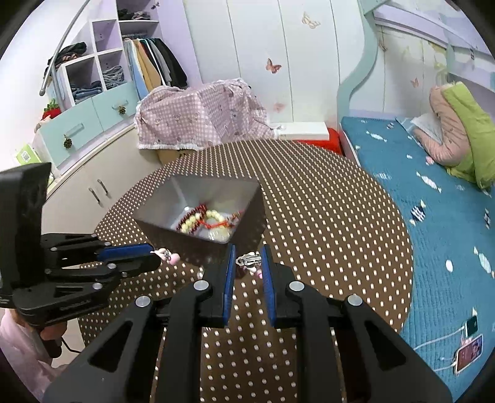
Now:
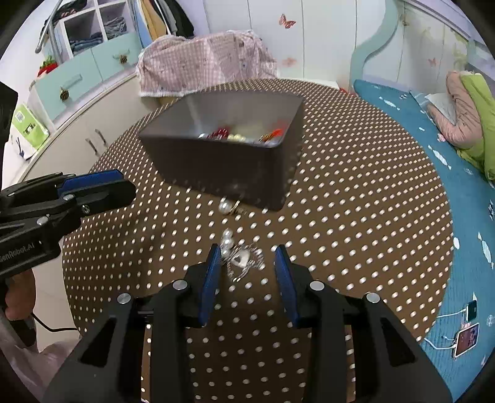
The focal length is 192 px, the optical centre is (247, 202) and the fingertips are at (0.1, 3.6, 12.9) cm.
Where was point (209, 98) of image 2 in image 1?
[190, 180]
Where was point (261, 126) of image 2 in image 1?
[232, 203]
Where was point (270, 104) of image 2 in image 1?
[237, 186]
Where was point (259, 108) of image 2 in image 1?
[229, 188]
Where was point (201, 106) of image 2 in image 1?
[184, 184]
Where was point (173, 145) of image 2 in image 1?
[159, 229]
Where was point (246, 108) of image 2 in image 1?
[219, 188]
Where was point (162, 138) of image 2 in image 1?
[149, 224]
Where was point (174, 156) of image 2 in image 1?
[161, 236]
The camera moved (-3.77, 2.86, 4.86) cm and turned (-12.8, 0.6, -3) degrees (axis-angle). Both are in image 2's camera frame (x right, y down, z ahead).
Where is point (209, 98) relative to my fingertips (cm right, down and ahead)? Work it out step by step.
In image 1: (190, 180)
Lens distortion: too large to triangulate
Depth by eye ≈ 20.0 cm
Right of the camera ≈ -4.4 cm
Down from the camera ≈ -12.2 cm
From the fingertips = (right, down, depth) − fingertips = (-4.4, -12.2, 20.0) − (0.1, 3.6, 12.9) = (-4.5, -15.8, 7.1) cm
Between the fingers? no
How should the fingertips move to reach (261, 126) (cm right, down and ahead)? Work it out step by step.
In image 1: (232, 203)
Lens distortion: too large to triangulate
Depth by eye ≈ 20.5 cm
Right of the camera ≈ 1.6 cm
Down from the camera ≈ -8.6 cm
From the fingertips = (right, down, depth) − fingertips = (1.6, -8.6, 20.5) − (0.1, 3.6, 12.9) = (1.5, -12.2, 7.6) cm
Between the fingers? no
